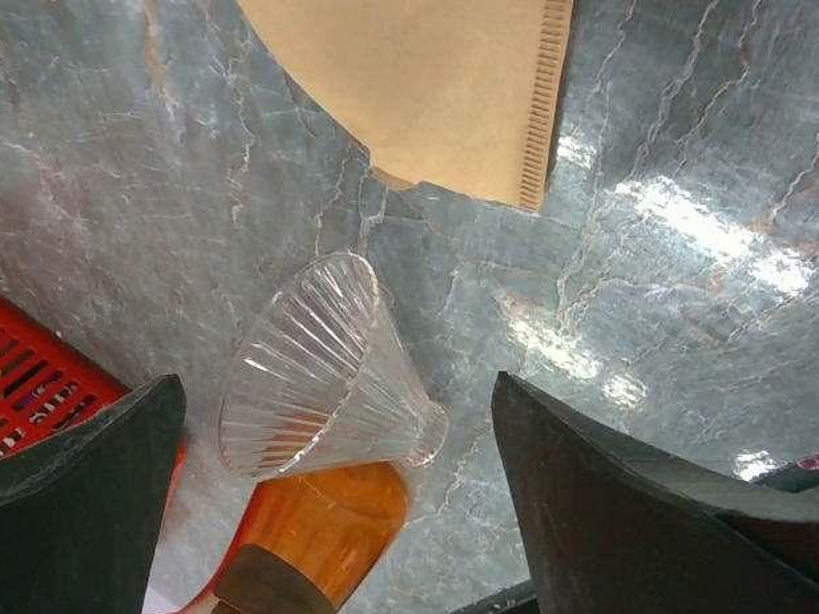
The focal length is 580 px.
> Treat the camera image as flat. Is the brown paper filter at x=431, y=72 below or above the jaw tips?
Above
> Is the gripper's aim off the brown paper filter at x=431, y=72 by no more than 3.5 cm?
No
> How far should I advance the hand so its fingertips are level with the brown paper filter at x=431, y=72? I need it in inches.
3.1
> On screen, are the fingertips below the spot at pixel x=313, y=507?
No
